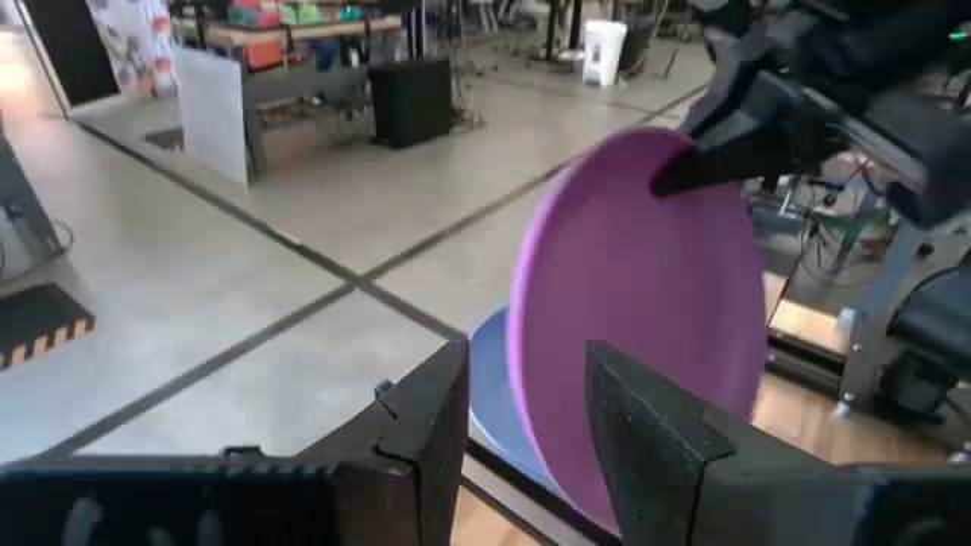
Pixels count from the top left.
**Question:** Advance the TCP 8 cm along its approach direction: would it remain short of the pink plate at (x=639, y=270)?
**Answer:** yes

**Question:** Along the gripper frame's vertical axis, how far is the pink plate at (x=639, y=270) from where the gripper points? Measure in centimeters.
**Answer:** down 3.3 cm

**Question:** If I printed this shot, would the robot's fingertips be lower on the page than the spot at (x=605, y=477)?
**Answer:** no

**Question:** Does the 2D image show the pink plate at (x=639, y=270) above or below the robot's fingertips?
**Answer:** above

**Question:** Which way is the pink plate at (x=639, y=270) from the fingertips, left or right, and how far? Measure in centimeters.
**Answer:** right 7.2 cm

